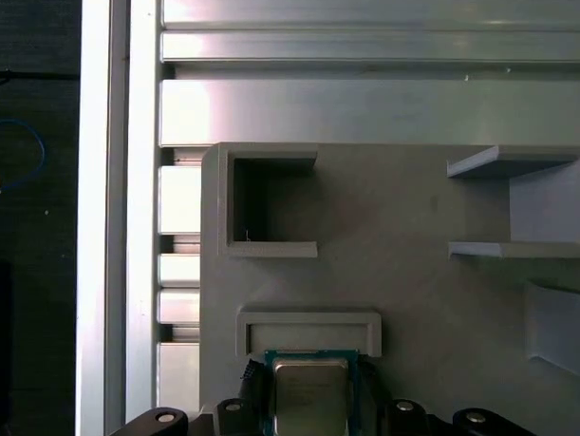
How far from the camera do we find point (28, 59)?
1.034 meters

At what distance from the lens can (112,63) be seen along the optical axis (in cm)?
17.1

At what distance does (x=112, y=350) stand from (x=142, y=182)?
0.254 feet

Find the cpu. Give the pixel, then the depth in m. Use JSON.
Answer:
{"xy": [309, 400], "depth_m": 0.146}

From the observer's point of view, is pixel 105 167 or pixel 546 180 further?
pixel 105 167

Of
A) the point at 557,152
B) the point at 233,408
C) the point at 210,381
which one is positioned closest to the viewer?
the point at 233,408

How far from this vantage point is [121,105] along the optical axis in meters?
0.172

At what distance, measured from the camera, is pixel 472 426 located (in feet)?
0.318

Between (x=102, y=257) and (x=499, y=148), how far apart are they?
0.544 ft

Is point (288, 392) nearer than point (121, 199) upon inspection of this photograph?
Yes

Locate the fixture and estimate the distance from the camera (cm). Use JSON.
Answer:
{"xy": [409, 274], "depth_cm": 16.2}

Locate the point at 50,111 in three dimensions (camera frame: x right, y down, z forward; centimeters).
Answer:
(-66.6, -29.6, 103.0)

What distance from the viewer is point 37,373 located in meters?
0.990

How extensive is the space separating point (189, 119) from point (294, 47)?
2.31 inches

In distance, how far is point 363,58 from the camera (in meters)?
0.173

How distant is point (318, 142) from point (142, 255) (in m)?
0.094

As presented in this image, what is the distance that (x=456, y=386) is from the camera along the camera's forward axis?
0.528 feet

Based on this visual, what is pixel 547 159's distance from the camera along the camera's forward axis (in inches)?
5.06

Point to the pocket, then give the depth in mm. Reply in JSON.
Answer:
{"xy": [309, 321], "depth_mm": 150}

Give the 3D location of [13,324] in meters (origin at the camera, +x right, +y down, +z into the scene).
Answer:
(-0.748, 0.288, 0.995)
